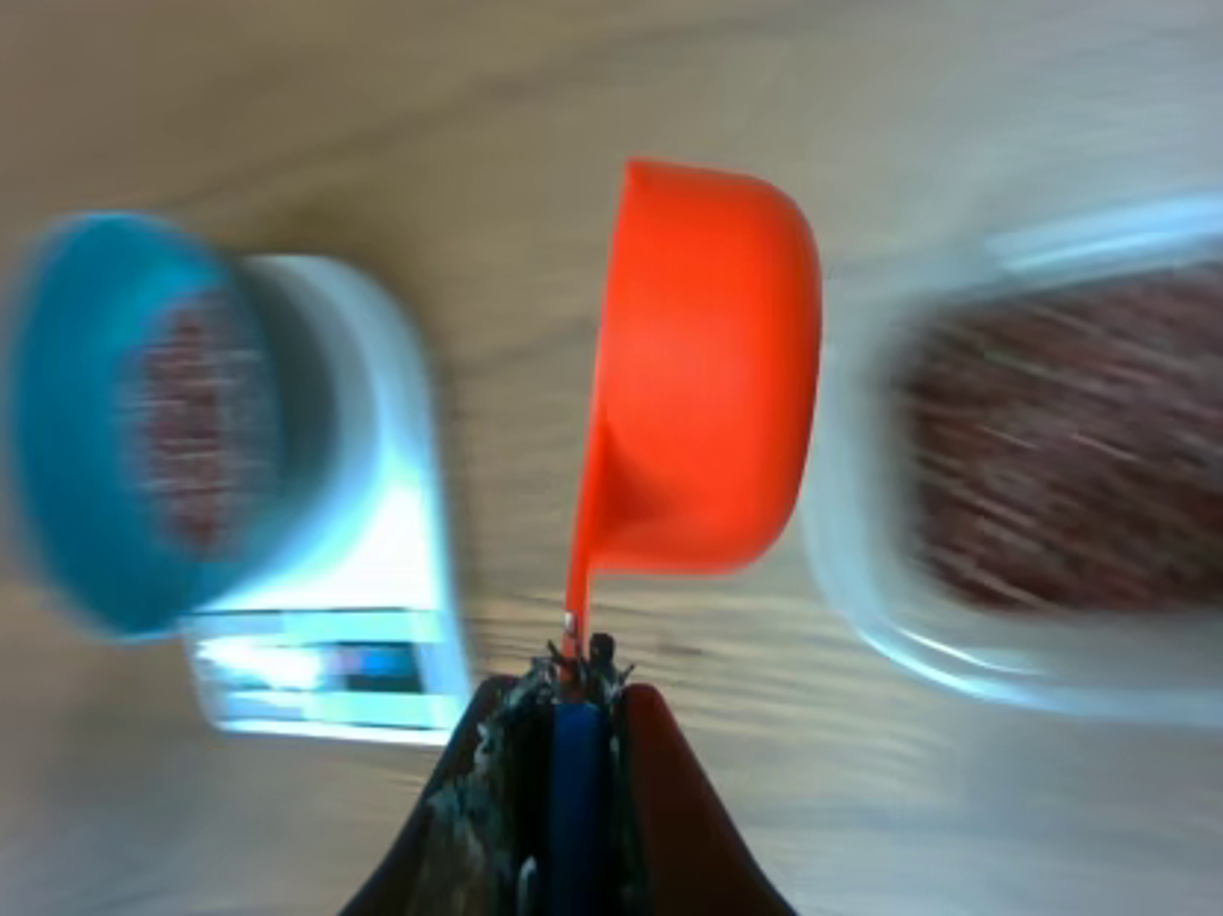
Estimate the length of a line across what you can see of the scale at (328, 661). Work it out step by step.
Real size ≈ 21.4 cm
Edges: (320, 734), (352, 270)
Size in the image = √((352 - 320)² + (734 - 270)²) = 465 px
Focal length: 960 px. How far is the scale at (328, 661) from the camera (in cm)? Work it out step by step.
Depth = focal length · real size / size in the image = 960 · 21.4 / 465 = 44.2 cm
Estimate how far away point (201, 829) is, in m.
0.509
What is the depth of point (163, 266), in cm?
41.6
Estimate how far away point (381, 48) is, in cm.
42.8
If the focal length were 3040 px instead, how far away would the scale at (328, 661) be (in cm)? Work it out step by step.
Depth = focal length · real size / size in the image = 3040 · 21.4 / 465 = 139.9 cm
